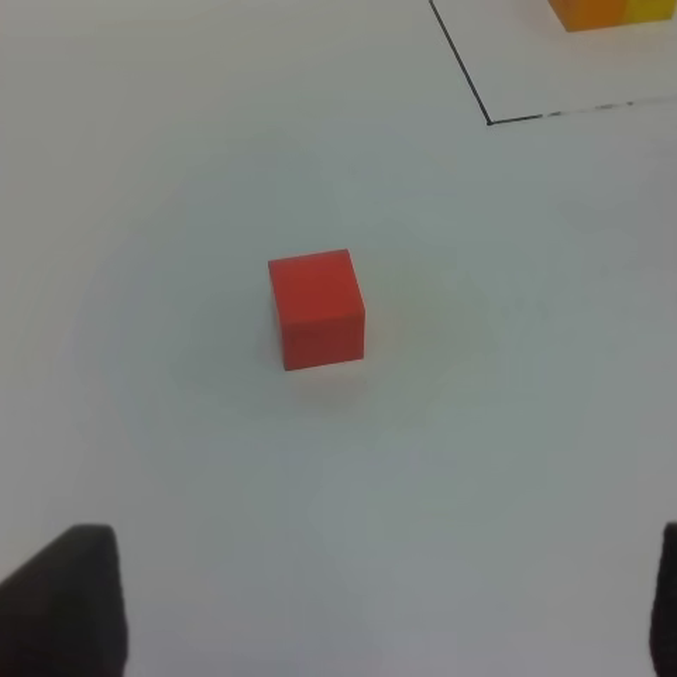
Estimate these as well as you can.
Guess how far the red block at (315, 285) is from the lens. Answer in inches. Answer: 16.1in.
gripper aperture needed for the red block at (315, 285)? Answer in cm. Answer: 4.0cm.
